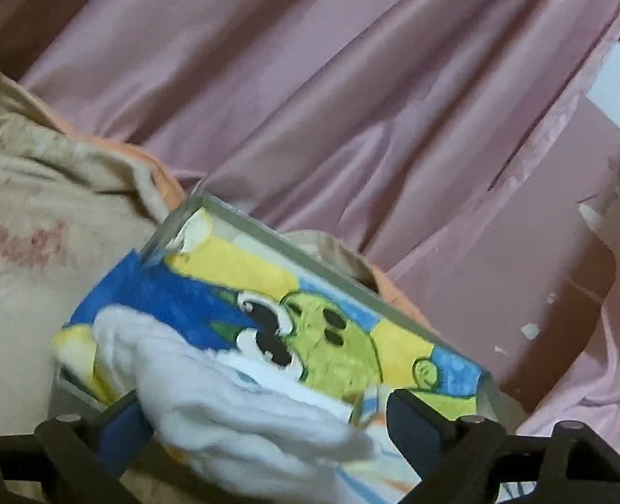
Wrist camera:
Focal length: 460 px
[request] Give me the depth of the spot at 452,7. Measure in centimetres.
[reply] Approx. 36.9 cm.
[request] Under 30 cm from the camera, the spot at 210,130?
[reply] Nope.
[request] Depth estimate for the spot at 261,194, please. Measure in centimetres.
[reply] Approx. 43.8 cm.
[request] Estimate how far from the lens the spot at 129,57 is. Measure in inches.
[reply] Approx. 13.7 in.
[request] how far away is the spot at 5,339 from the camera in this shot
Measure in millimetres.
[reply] Approx. 201 mm.
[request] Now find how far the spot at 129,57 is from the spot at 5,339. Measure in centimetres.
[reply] Approx. 26.1 cm.
